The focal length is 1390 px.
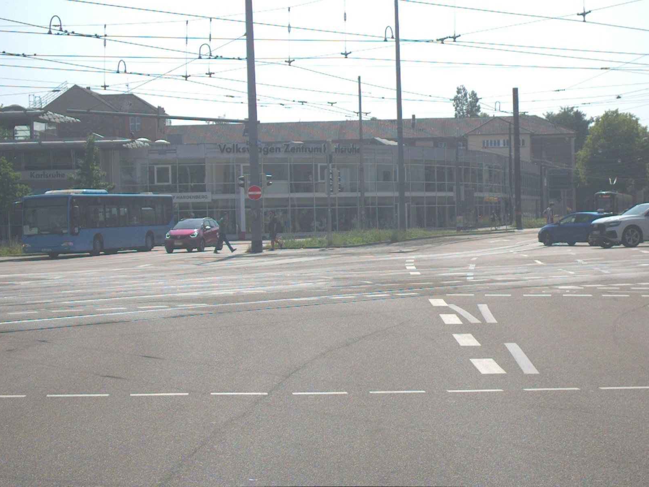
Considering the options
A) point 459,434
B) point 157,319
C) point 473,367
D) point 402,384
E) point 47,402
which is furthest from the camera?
point 157,319

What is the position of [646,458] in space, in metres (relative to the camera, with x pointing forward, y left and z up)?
(8.92, -2.07, -1.37)

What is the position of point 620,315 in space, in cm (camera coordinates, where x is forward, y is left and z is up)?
(2067, -441, -108)

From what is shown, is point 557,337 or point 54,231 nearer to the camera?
point 557,337

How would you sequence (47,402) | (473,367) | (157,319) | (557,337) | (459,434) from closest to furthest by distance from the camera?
(459,434), (47,402), (473,367), (557,337), (157,319)

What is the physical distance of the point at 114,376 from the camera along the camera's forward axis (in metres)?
13.5

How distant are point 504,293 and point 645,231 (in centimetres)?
2717

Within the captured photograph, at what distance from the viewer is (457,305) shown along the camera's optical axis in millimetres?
22543

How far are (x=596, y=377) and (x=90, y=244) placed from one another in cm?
5069

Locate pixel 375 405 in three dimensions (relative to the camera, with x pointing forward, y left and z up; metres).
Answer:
(11.56, -0.42, -1.34)

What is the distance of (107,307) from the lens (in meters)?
23.3

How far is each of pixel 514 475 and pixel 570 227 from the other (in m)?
51.6

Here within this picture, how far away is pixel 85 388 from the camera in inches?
501

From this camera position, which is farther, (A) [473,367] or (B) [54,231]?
(B) [54,231]

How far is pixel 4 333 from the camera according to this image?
18.6m

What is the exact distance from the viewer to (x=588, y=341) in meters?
17.2

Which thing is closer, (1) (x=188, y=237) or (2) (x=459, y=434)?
(2) (x=459, y=434)

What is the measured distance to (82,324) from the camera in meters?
20.2

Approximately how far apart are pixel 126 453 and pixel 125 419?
5.38 ft

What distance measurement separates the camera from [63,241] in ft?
205

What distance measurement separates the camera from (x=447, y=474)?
27.7 ft

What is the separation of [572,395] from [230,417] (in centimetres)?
322

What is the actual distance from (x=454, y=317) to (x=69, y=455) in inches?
469
